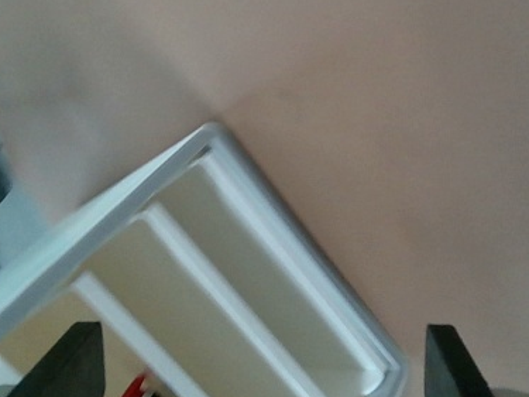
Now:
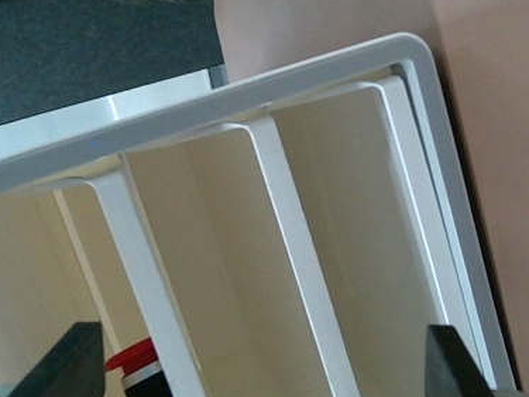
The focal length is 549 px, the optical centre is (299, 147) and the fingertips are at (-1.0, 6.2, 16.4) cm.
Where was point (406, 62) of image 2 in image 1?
[214, 141]
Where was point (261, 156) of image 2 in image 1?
[166, 231]
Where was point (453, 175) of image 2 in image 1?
[274, 201]
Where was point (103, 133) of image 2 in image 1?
[77, 245]
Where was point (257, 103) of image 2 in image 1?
[149, 194]
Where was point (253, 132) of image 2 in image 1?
[151, 216]
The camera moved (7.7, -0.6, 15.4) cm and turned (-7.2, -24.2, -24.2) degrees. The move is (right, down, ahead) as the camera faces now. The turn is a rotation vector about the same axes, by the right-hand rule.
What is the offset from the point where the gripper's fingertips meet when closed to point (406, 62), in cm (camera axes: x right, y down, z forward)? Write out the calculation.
Match in image 1: (214, 141)
Lens distortion: small
Corrected for the turn = (214, 141) rotated by (7.2, 24.2, 24.2) degrees = (469, 86)
Disparity in x = 469 − 406 = 63 px
Pixels from centre = 469 − 299 = 170 px
Depth = (focal length × move right − pixels from centre × move ahead) / disparity = (549 × 7.7 − 170 × 15.4) / 63 = (4227.3 − 2618) / 63 = 1609.3 / 63 = 25.5 cm
Right of the camera = (x − centre x) × depth / focal length = (406 − 299) × 25.5 / 549 = 5.0 cm
Down from the camera = (y − centre y) × depth / focal length = (62 − 147) × 25.5 / 549 = -3.9 cm
Offset = (right, down, depth) − fingertips = (5.0, -3.9, 25.5) − (-1.0, 6.2, 16.4) = (6.0, -10.1, 9.1) cm
Would the fingertips close on that exact spot? no
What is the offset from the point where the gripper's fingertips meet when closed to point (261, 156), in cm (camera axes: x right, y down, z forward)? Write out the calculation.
Match in image 1: (166, 231)
Lens distortion: small
Corrected for the turn = (166, 231) rotated by (7.2, 24.2, 24.2) degrees = (387, 150)
Disparity in x = 387 − 261 = 126 px
Pixels from centre = 387 − 299 = 88 px
Depth = (focal length × move right − pixels from centre × move ahead) / disparity = (549 × 7.7 − 88 × 15.4) / 126 = (4227.3 − 1355.2) / 126 = 2872.1 / 126 = 22.8 cm
Right of the camera = (x − centre x) × depth / focal length = (261 − 299) × 22.8 / 549 = -1.6 cm
Down from the camera = (y − centre y) × depth / focal length = (156 − 147) × 22.8 / 549 = 0.4 cm
Offset = (right, down, depth) − fingertips = (-1.6, 0.4, 22.8) − (-1.0, 6.2, 16.4) = (-0.6, -5.8, 6.4) cm
Would the fingertips close on that exact spot? no
